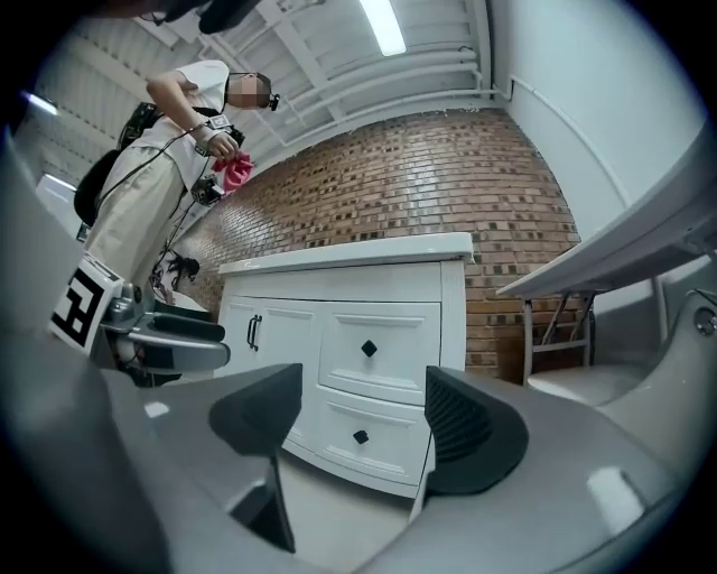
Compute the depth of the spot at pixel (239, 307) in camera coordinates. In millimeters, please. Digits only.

621

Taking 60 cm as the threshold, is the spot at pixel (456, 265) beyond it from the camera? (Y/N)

N.

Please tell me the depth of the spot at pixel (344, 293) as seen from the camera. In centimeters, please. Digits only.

43

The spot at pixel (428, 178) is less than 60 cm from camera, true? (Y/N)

N.

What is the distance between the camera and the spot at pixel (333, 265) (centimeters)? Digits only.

45

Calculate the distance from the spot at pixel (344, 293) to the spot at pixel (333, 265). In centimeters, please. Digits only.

8

